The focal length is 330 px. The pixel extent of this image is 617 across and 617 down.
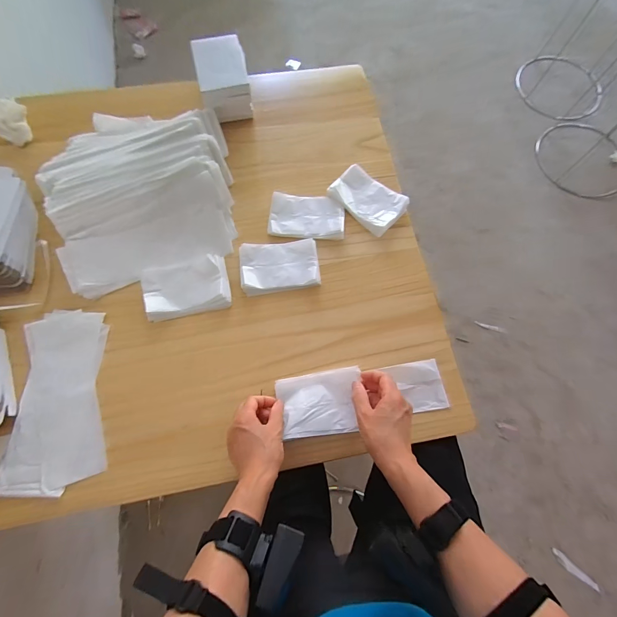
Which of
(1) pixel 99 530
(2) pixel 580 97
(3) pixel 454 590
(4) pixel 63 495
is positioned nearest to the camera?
(3) pixel 454 590

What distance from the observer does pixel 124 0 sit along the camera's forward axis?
130.6 cm

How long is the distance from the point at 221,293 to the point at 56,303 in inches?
10.50

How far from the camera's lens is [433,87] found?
4.334 ft

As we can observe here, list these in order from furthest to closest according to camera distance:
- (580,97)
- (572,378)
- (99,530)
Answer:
1. (580,97)
2. (572,378)
3. (99,530)

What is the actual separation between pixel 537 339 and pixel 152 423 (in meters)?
1.127

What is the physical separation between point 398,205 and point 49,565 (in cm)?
91.8

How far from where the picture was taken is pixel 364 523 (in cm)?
50.6

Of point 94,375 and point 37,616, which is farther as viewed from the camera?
point 37,616

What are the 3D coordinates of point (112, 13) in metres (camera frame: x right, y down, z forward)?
(-0.751, -1.129, 1.274)

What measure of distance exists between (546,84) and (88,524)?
1.942m

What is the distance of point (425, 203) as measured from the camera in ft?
4.270

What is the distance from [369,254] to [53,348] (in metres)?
0.508

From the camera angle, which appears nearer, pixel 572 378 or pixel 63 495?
pixel 63 495

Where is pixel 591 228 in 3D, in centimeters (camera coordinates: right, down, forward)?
(94.7, -26.9, 111.6)

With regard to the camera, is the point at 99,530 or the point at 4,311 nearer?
the point at 4,311

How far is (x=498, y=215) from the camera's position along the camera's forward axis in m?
1.126

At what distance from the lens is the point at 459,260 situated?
123.4 cm

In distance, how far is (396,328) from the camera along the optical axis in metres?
0.526

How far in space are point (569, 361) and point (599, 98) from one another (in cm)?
105.1

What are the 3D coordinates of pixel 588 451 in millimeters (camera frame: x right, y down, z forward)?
(754, 385, 898)

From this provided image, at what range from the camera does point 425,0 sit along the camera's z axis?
131.8cm

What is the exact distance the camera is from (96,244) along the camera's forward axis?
0.527 meters
